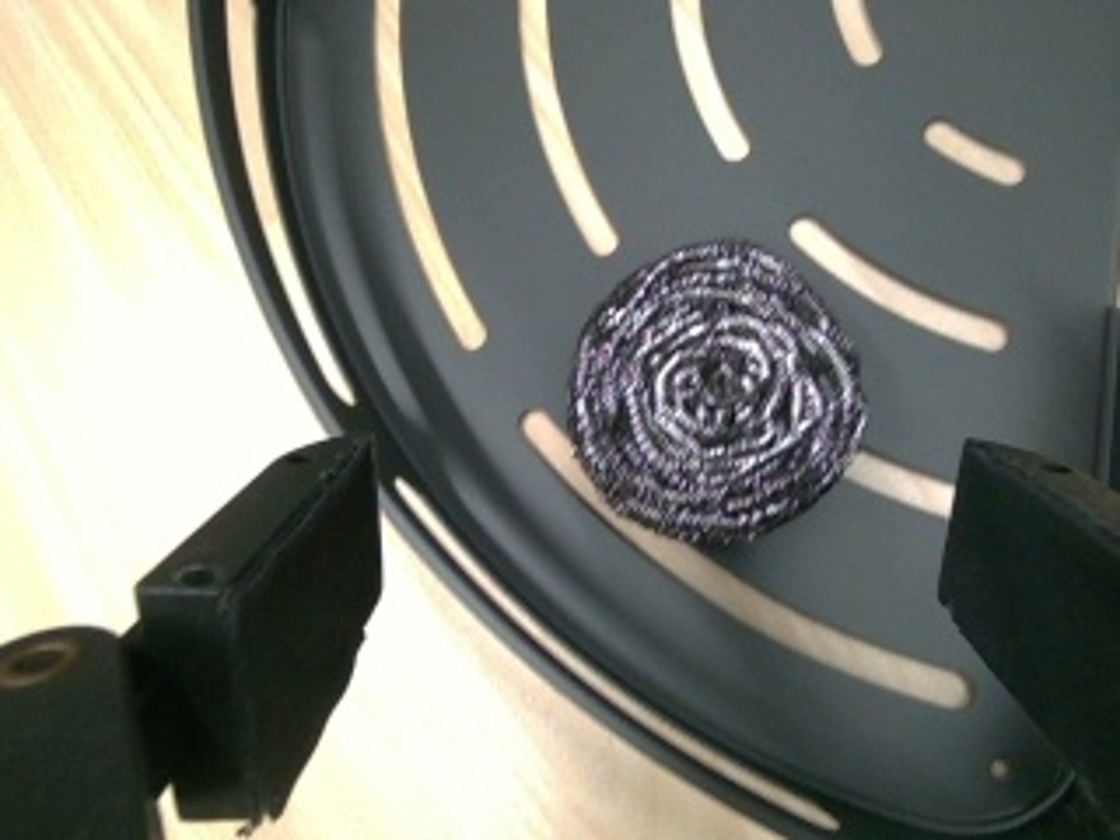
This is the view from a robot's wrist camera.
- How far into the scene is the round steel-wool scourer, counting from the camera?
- 5.6 in
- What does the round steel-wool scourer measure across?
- 2.2 in
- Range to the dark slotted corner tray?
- 7.2 in
